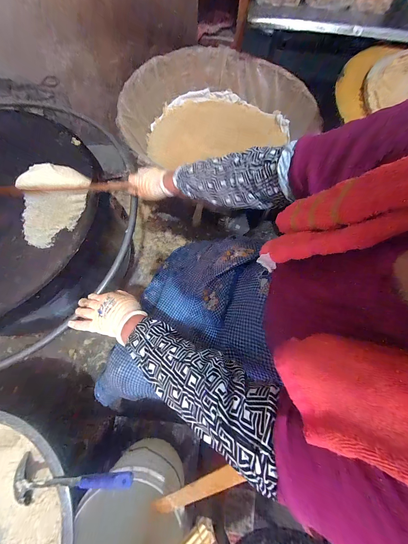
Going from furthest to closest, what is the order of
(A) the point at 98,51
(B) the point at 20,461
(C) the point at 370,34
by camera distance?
(A) the point at 98,51 → (C) the point at 370,34 → (B) the point at 20,461

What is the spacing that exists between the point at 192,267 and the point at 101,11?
1090 mm

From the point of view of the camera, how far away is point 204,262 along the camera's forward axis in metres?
0.573

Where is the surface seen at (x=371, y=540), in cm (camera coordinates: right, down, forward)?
(10.9, 17.5, 14.3)

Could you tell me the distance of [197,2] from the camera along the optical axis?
30.81 inches

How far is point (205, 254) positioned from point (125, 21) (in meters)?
1.156

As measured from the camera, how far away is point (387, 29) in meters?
0.728

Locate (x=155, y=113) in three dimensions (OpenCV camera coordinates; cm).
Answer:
(-23.3, -76.5, 97.1)

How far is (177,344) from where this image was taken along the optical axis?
0.336 metres

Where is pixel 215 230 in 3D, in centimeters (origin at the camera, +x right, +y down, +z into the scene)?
(5.8, -22.5, 109.6)

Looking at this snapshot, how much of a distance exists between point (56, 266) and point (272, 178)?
1.598ft

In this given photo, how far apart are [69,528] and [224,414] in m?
0.504

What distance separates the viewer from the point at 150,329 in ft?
1.160

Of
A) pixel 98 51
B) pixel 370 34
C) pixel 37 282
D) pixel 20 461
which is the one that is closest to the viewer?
pixel 37 282

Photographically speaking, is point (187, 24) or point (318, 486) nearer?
point (318, 486)

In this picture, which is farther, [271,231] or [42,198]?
[271,231]

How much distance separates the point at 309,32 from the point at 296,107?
267 mm

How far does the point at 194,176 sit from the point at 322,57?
3.126ft

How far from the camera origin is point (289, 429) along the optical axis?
0.203m

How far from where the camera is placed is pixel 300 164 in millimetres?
302

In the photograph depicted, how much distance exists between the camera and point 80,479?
442 millimetres

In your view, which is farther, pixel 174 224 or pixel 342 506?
pixel 174 224

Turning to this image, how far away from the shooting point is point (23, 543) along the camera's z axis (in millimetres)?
478
